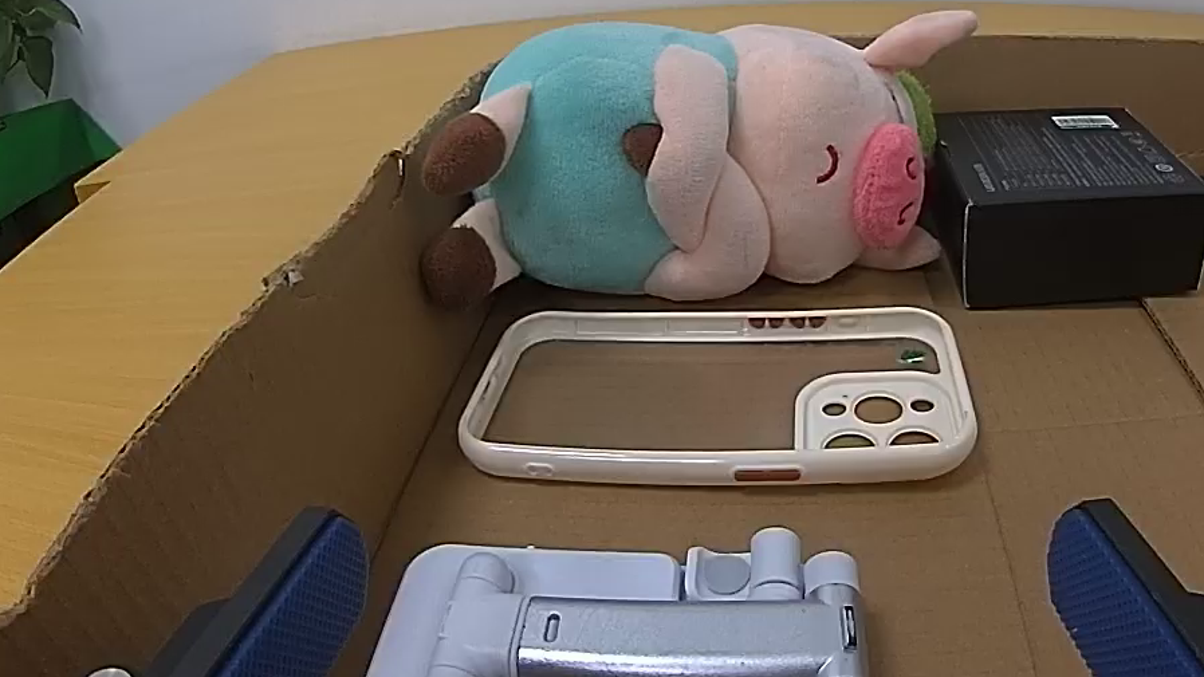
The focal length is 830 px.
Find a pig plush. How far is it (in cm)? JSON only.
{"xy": [624, 158], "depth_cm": 26.6}
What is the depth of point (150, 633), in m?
0.11
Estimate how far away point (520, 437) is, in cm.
24.3
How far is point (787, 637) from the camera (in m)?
0.15
